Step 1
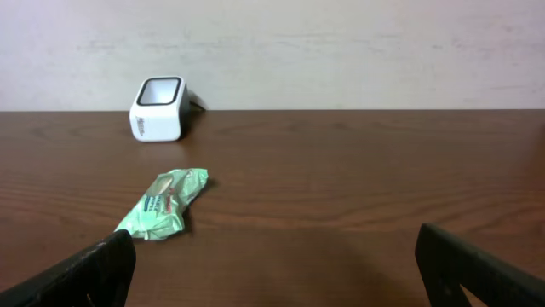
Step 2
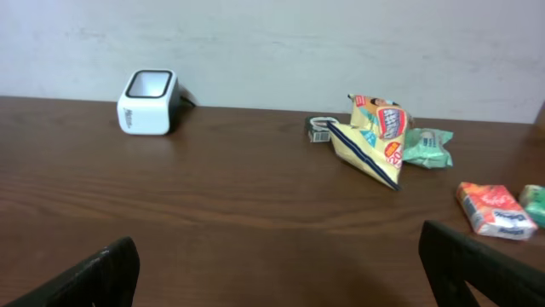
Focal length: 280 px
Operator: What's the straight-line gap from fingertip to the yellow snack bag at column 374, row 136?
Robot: Approximately 13.8 in.
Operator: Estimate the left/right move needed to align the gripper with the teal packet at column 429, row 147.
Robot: It's 9.7 in to the right.
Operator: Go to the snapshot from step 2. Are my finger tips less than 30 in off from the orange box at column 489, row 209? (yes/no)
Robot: Yes.
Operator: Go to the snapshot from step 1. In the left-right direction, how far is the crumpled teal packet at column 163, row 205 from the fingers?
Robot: 4.7 in to the left, approximately.
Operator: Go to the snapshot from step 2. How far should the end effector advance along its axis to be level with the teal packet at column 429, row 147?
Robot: 12.6 in more.
